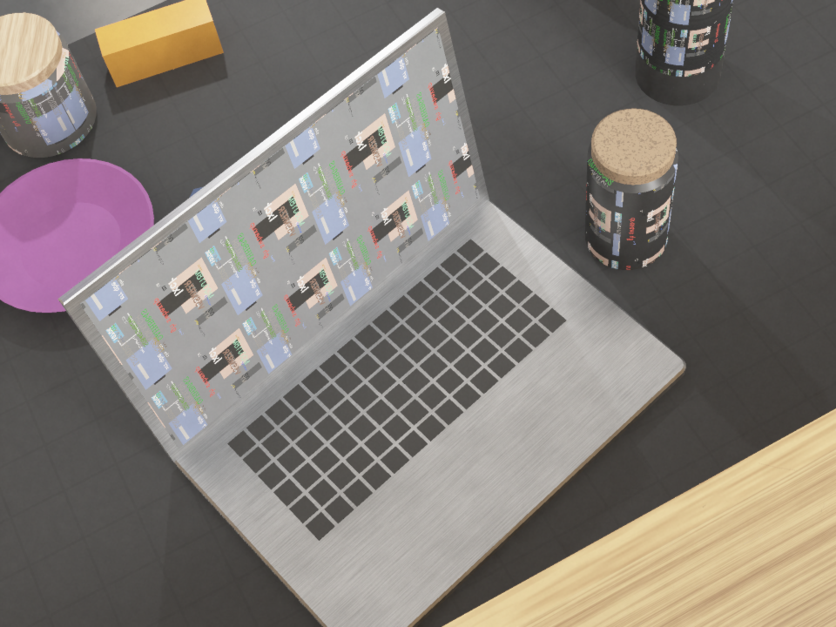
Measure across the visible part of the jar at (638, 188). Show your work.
Actual size: about 6.6 cm
Edge pixels: (586, 187), (673, 190)
Size in the image = sqrt((673 - 586)^2 + (190 - 187)^2) = 87 px
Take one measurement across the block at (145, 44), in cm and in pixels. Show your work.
Actual size: about 10.5 cm
Edge pixels: (104, 58), (213, 23)
Size in the image = sqrt((213 - 104)^2 + (58 - 23)^2) = 114 px
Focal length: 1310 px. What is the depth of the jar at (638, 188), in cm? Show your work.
Distance from the camera = focal length * actual size / size in the image = 1310 * 6.6 / 87 = 99.4 cm
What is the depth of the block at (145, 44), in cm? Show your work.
Distance from the camera = focal length * actual size / size in the image = 1310 * 10.5 / 114 = 120.7 cm
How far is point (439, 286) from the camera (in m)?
1.07
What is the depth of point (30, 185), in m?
1.16
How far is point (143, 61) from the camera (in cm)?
121.3
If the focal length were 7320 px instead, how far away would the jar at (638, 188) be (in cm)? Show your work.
Distance from the camera = focal length * actual size / size in the image = 7320 * 6.6 / 87 = 555.3 cm
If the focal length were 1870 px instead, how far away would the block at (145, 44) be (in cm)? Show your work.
Distance from the camera = focal length * actual size / size in the image = 1870 * 10.5 / 114 = 172.2 cm
